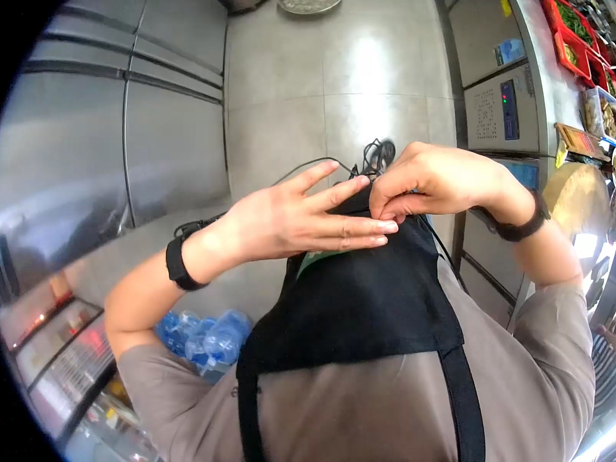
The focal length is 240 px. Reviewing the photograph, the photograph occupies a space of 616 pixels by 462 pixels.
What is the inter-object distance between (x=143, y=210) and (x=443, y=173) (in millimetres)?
904

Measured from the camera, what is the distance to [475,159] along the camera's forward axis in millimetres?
160

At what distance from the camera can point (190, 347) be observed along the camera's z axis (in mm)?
1563

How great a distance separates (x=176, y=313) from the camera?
1979 mm

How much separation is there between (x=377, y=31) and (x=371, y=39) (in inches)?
3.36

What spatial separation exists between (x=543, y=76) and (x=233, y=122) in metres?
1.65

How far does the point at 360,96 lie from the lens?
1.22 metres

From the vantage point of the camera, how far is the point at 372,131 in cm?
124.2

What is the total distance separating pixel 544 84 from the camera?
1.156 feet

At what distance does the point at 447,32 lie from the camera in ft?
3.06

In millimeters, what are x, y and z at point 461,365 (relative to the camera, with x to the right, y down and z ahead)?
(120, 112, 139)

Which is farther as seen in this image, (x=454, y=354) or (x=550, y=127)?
(x=550, y=127)

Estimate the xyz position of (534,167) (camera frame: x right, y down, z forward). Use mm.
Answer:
(803, -238, 532)

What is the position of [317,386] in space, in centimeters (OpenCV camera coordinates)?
(0.3, 12.9, 16.6)

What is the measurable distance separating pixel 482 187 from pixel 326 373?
0.21m

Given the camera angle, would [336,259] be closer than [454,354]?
No

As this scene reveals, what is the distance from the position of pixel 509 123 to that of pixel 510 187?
86.4cm

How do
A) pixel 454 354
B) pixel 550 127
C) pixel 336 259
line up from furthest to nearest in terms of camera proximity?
pixel 550 127 → pixel 336 259 → pixel 454 354

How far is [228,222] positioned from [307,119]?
1.29 metres

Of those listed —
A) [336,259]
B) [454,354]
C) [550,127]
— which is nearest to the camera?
[454,354]

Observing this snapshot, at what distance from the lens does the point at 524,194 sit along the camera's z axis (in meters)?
0.16

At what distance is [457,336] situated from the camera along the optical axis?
0.536ft
